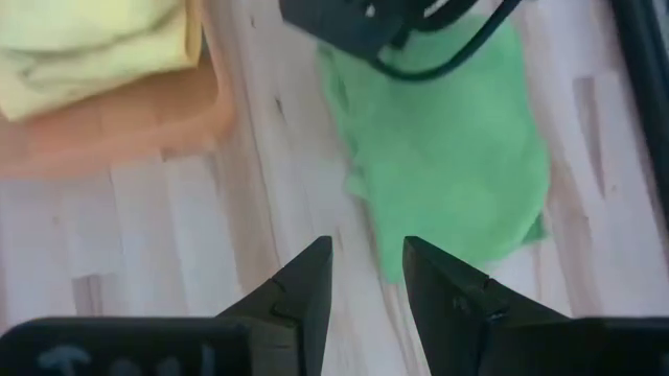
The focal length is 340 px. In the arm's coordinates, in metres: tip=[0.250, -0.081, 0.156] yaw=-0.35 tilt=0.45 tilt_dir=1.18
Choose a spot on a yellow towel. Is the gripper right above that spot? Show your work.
Yellow towel: at (147, 37)
Going straight down, the gripper lands at: (344, 231)
Offset right in the picture ~ -0.140 m
Offset up in the picture ~ 0.136 m
Picture right, in the arm's axes = (cos(yaw), sin(yaw)) = (cos(-0.35), sin(-0.35)) = (0.939, -0.343)
Picture up, in the arm's axes = (-sin(yaw), cos(yaw)) = (0.343, 0.939)
Move = offset right * picture right + offset up * picture up = -0.140 * (0.939, -0.343) + 0.136 * (0.343, 0.939) = (-0.085, 0.176) m
Goal = tip + move = (0.250, -0.081) + (-0.085, 0.176) = (0.165, 0.095) m
Length of the move = sqrt((-0.085)**2 + 0.176**2) = 0.195 m
Lined up (within 0.02 m)? 0.195 >= 0.02, so no
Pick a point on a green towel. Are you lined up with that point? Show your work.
Green towel: at (450, 178)
Going straight down, the gripper lands at: (344, 231)
Offset right in the picture ~ 0.087 m
Offset up in the picture ~ 0.044 m
Picture right, in the arm's axes = (cos(yaw), sin(yaw)) = (cos(-0.35), sin(-0.35)) = (0.939, -0.343)
Picture up, in the arm's axes = (-sin(yaw), cos(yaw)) = (0.343, 0.939)
Move = offset right * picture right + offset up * picture up = 0.087 * (0.939, -0.343) + 0.044 * (0.343, 0.939) = (0.097, 0.011) m
Goal = tip + move = (0.250, -0.081) + (0.097, 0.011) = (0.347, -0.070) m
Length of the move = sqrt(0.097**2 + 0.011**2) = 0.098 m
Lined up (within 0.02 m)? 0.098 >= 0.02, so no
